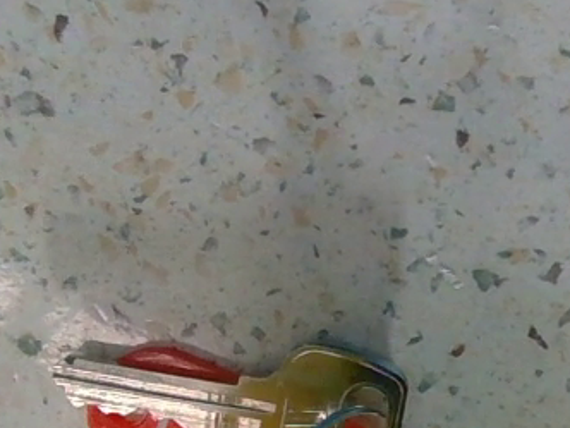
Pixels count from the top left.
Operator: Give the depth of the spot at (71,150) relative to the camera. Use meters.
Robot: 0.104m from the camera.
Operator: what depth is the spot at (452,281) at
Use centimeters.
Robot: Looks like 9.7cm.
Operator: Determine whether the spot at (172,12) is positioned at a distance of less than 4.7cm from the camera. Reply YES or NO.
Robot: NO
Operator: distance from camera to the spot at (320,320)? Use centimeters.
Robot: I'd say 10.1cm.
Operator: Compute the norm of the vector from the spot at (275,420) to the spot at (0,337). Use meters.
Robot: Looks like 0.044m.
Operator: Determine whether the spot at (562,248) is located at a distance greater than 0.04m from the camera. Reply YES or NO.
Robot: YES
